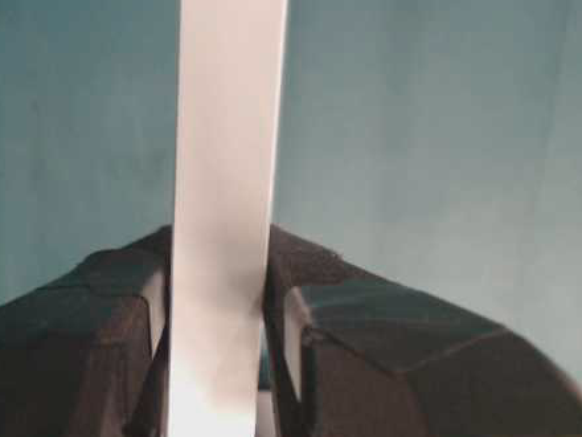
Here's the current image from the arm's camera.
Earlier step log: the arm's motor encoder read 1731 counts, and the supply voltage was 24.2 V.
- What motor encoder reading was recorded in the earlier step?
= 1731 counts
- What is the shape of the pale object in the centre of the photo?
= A long, straight strip
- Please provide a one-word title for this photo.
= Grasp
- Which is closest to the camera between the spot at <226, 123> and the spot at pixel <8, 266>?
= spot at <226, 123>
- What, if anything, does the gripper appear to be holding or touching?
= The gripper appears to be holding a long, pale strip between its dark fingers.
